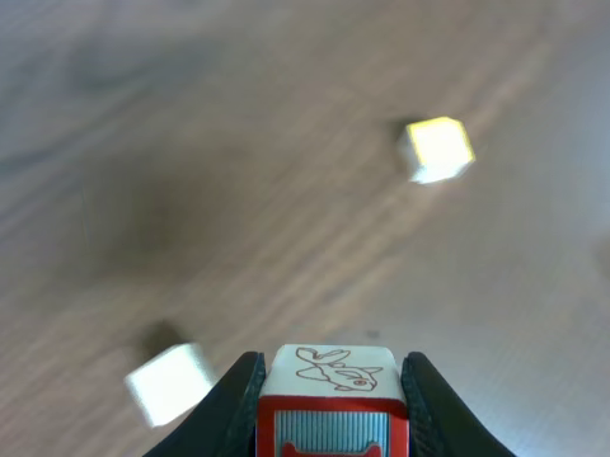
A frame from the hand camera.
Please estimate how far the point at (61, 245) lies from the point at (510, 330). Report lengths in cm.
approx 29.0cm
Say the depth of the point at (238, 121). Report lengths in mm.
It's about 294mm away.
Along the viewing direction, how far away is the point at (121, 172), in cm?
It's roughly 28.1cm from the lens.
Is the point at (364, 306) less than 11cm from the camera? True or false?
false
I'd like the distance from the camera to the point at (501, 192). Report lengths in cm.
It's roughly 28.4cm from the lens.
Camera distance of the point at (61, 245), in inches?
10.5in, roughly.
